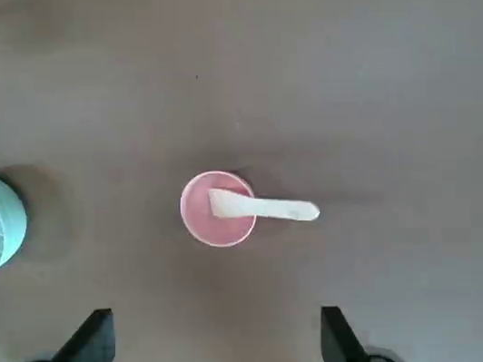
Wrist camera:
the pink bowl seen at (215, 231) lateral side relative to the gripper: left
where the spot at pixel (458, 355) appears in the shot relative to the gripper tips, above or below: below
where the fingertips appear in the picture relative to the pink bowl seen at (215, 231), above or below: below
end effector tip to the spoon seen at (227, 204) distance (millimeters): 415
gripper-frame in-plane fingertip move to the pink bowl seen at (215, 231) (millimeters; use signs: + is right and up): (-32, -67)
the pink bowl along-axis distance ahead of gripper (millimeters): 407
